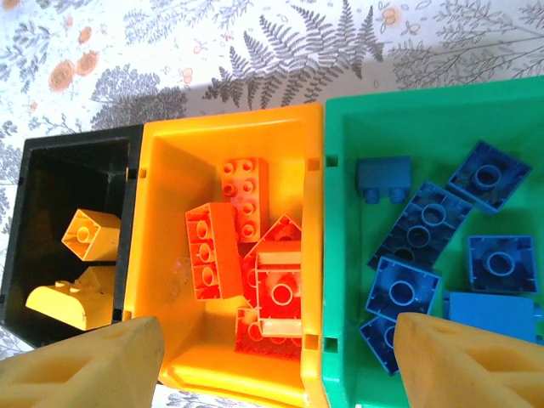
(1) Closer to the jaws, the yellow-orange bin at x=171, y=170 or is it the green bin at x=348, y=137?
Solution: the green bin
(2) whats the distance gripper tips -> the black bin at x=51, y=166
Measure in inches. A rough figure will do.
Solution: 10in
